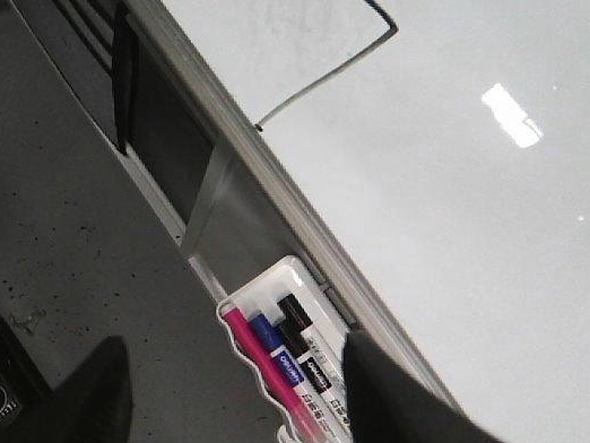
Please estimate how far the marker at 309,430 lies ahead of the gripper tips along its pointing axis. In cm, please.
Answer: Around 25.5 cm forward.
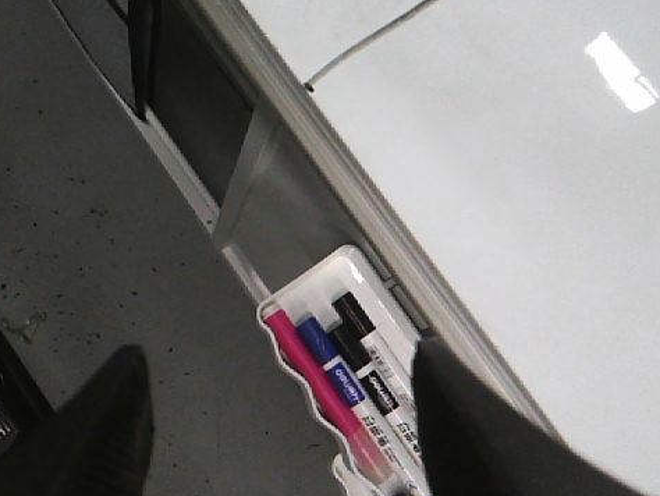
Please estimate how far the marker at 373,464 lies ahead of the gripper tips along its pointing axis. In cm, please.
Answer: Around 25.4 cm forward.
